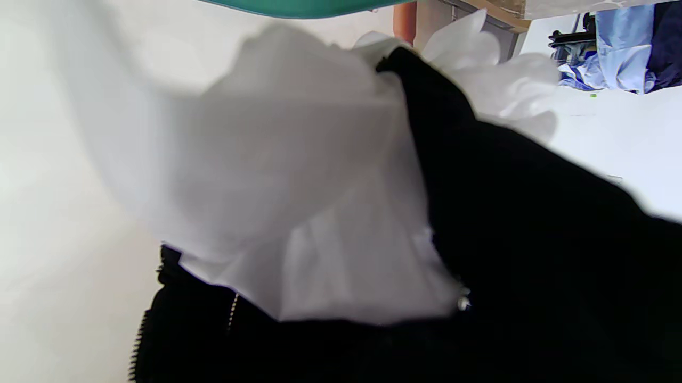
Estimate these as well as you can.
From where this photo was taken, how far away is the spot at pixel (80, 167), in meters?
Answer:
0.323 m
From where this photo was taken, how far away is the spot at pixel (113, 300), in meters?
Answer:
0.376 m
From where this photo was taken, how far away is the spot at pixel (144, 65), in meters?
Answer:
0.339 m
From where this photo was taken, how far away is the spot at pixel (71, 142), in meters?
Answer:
0.313 m
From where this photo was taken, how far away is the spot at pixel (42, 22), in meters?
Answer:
0.276 m
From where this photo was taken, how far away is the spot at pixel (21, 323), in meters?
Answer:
0.320 m
